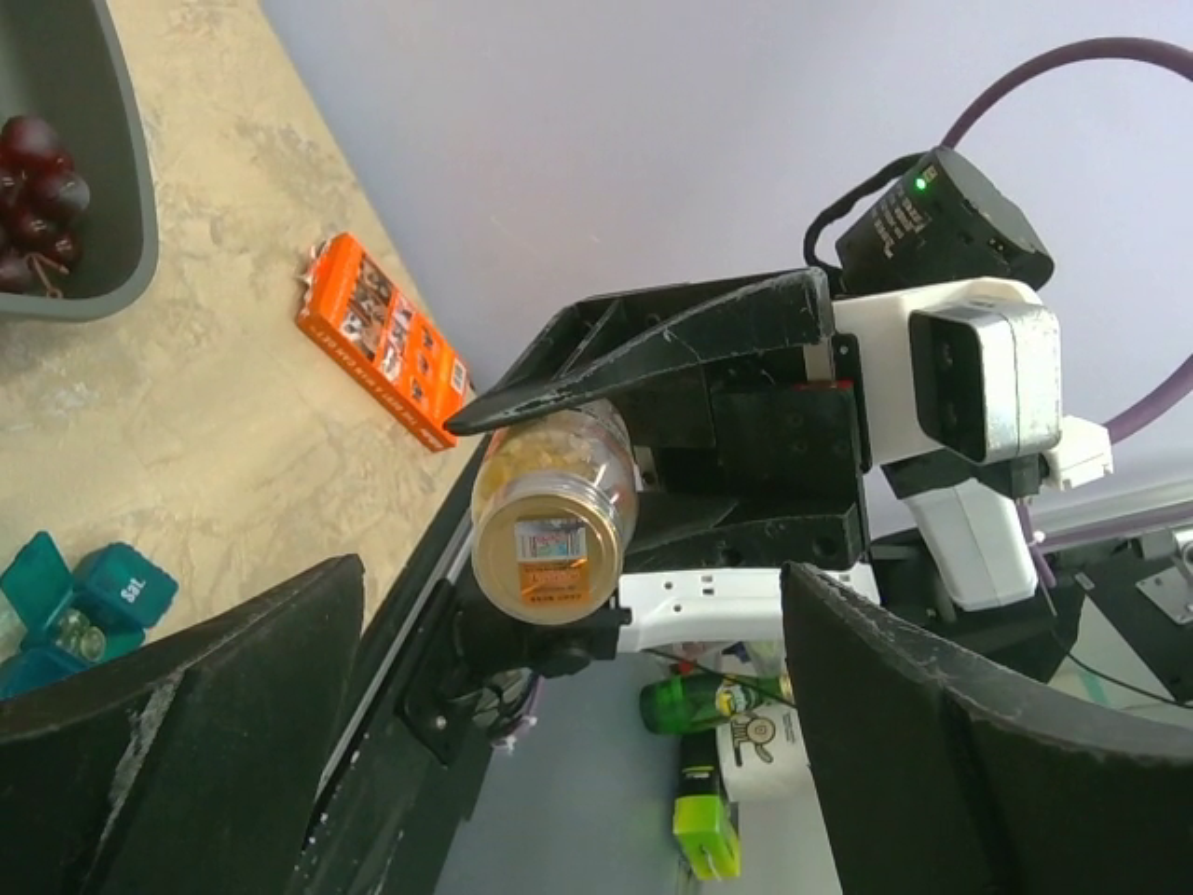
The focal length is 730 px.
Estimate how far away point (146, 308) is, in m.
0.419
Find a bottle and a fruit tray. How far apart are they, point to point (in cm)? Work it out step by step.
Bottle: pixel (690, 703), depth ≈ 89.0 cm
Fruit tray: pixel (64, 75), depth ≈ 37.1 cm
Offset in the image plane ≈ 63.0 cm
Depth offset = 89.0 − 37.1 = 51.9 cm
Distance = √(offset in the image plane² + depth offset²) = √(63.0² + 51.9²) = 81.6 cm
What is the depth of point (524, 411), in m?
0.223
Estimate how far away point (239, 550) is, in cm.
43.2
